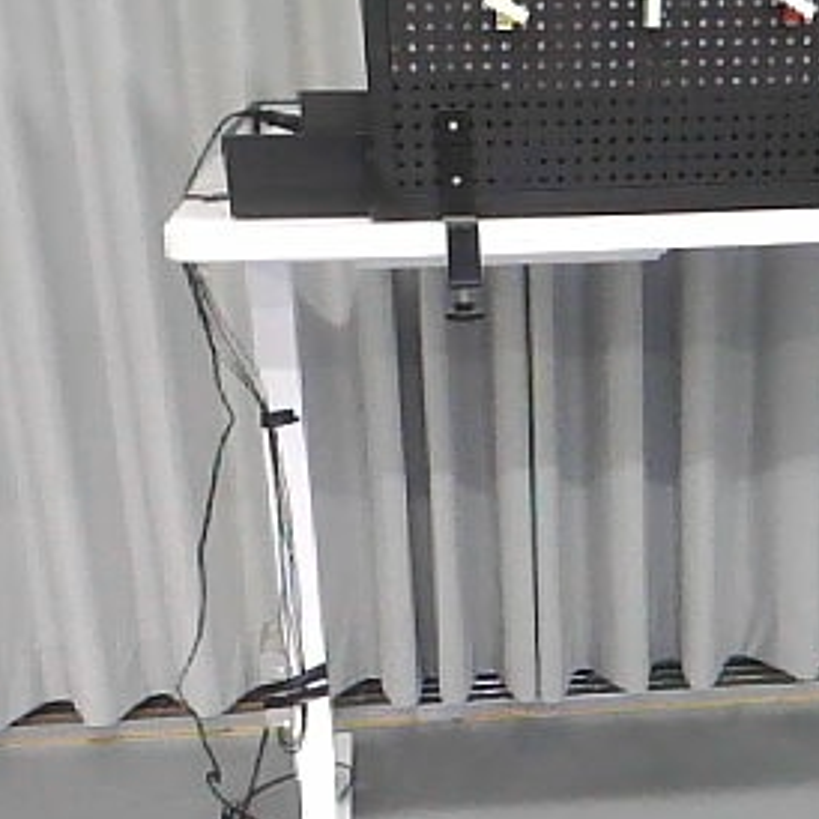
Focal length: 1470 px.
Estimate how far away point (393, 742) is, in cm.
215.7
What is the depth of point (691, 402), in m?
2.07
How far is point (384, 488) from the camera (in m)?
2.07
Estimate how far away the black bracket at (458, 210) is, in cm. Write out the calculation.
Real span ≈ 17.3 cm
Endpoints: (452, 111), (466, 317)
Span in pixels = √((466 − 452)² + (317 − 111)²) = 206 px
Depth = focal length × real span ÷ span in pixels = 1470 × 17.3 ÷ 206 = 123.5 cm
